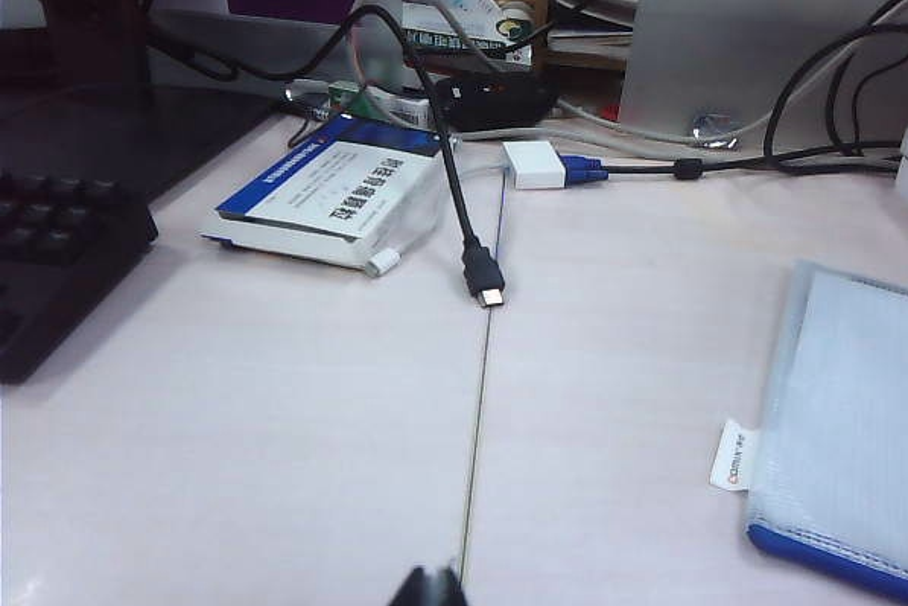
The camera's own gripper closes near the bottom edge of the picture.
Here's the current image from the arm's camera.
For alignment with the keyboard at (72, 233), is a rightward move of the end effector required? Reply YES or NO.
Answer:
NO
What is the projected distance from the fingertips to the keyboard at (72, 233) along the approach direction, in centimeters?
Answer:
26.1 centimeters in the pointing direction.
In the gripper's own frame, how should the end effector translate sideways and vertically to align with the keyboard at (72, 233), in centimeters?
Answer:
It's 21.0 centimeters to the left and 5.5 centimeters down.
